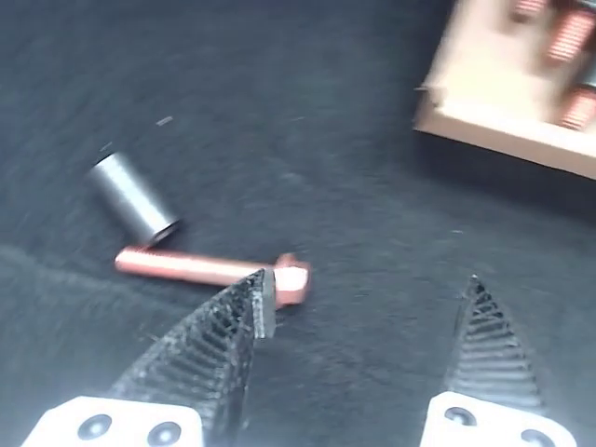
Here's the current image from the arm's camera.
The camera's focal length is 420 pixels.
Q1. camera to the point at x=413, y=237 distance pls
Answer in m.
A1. Approximately 0.169 meters.

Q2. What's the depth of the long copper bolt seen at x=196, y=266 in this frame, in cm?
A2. Approximately 16.9 centimeters.

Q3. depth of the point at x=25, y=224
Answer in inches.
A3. Approximately 7.2 inches.

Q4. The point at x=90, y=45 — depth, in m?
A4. Approximately 0.173 meters.

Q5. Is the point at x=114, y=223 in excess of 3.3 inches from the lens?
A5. Yes.

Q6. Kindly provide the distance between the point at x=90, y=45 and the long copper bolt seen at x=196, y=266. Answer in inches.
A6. Approximately 3.9 inches.

